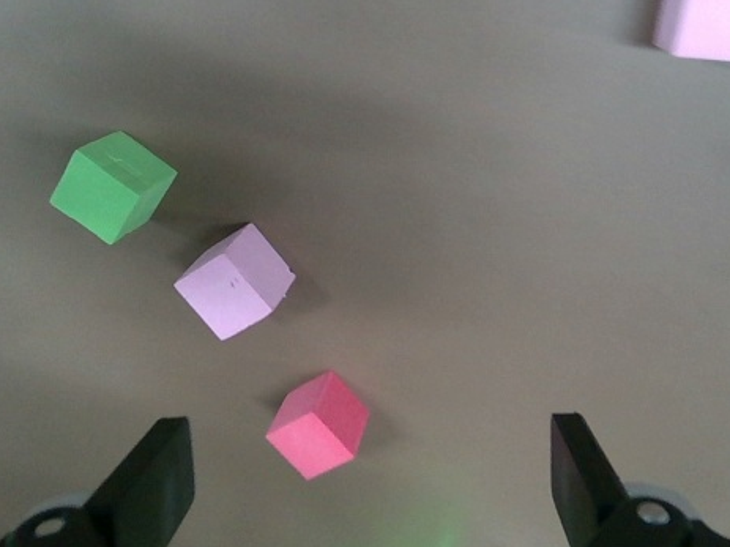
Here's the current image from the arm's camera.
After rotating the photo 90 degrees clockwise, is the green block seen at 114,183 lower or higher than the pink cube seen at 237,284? higher
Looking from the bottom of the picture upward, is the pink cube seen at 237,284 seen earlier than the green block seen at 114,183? yes
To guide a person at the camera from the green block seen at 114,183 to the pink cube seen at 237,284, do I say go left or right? right
